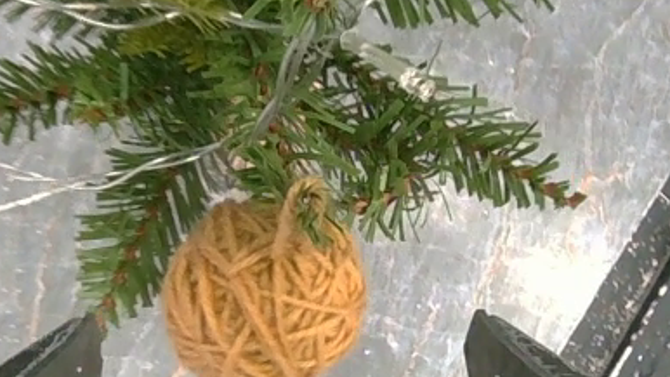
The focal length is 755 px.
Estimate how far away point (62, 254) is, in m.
0.45
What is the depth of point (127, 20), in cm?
17.8
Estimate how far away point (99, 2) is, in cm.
16.4
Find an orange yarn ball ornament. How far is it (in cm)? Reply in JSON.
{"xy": [263, 301], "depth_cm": 18.1}
